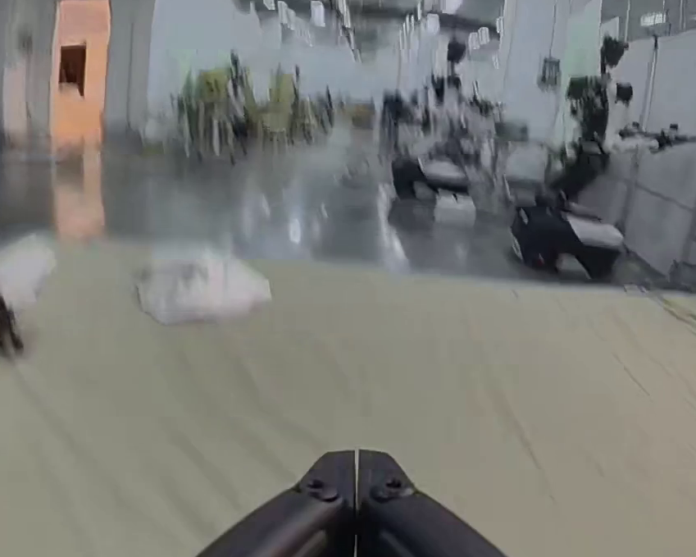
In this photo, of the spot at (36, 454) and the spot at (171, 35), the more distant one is the spot at (171, 35).
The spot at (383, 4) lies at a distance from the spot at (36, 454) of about 7.5 m.
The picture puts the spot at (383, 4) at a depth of 6.4 m.
